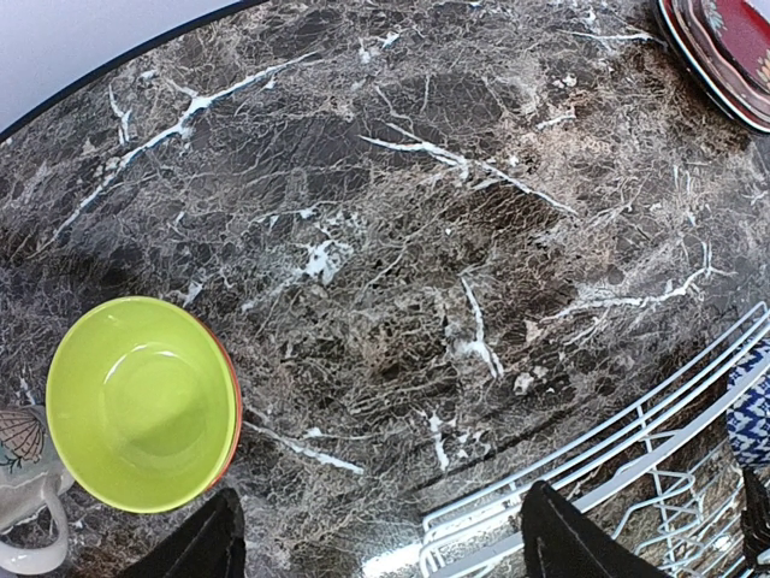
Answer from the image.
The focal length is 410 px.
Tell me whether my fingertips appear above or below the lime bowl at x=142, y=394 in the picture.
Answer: The fingertips appear below the lime bowl at x=142, y=394 in the picture.
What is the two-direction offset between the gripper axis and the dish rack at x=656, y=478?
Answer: The gripper should go 9.0 inches to the right and 6.3 inches down.
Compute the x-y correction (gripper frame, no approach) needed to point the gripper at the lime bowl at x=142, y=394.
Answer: To center the lime bowl at x=142, y=394 on the tool axis, the gripper moves 5.6 inches to the left and 2.3 inches down.
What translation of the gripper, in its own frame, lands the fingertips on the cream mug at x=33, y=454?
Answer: Measured from the fingertips in the gripper frame, the cream mug at x=33, y=454 lies 8.9 inches to the left, 3.5 inches down and 2.6 inches forward.
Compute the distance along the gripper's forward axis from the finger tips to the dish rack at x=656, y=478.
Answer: 4.5 inches in the pointing direction.
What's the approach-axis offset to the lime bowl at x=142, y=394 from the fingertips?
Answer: Approximately 4.3 inches.
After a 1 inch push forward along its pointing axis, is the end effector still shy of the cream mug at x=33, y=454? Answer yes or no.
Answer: Yes.
